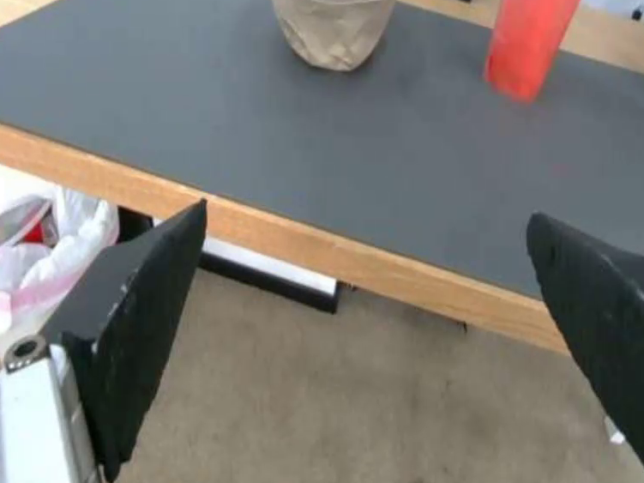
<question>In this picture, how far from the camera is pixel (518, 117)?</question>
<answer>Around 0.369 m</answer>
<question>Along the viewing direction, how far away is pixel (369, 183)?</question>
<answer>Around 0.275 m</answer>
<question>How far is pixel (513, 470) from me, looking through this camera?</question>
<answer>Around 1.067 m</answer>
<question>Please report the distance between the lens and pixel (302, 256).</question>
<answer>Around 0.247 m</answer>
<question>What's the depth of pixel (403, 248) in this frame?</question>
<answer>Around 0.241 m</answer>
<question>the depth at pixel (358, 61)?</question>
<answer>Around 0.364 m</answer>
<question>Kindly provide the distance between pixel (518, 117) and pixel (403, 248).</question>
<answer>Around 0.203 m</answer>
